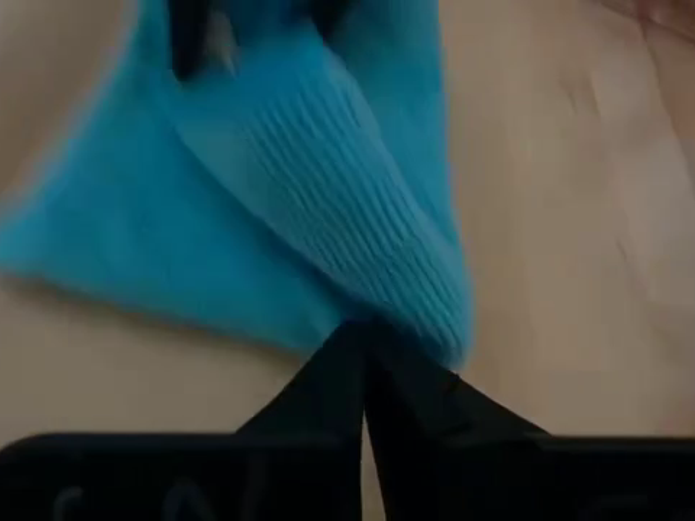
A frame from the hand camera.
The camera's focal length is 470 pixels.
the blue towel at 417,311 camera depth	4.1 in
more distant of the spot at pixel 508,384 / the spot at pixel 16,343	The spot at pixel 508,384
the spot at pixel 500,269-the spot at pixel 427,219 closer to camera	The spot at pixel 427,219
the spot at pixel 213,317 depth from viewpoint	4.5 in
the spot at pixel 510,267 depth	6.2 in
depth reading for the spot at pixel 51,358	4.0 in
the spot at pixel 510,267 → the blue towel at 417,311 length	2.5 in
